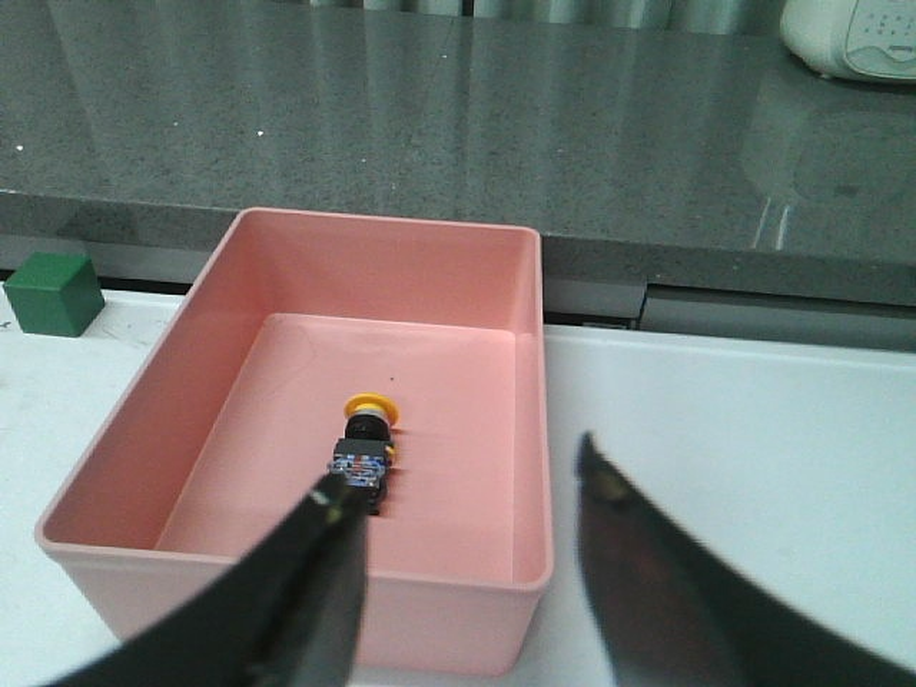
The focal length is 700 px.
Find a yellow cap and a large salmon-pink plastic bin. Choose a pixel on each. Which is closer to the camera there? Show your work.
Yellow cap: pixel (364, 401), depth ≈ 48.6 cm
Large salmon-pink plastic bin: pixel (312, 308), depth ≈ 60.6 cm
Compare the depths: 48.6 < 60.6
Closer to the camera: yellow cap
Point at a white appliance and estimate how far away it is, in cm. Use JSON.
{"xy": [850, 39], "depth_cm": 82.2}
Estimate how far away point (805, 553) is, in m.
0.45
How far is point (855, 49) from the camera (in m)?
0.83
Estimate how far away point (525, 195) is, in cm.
61.9
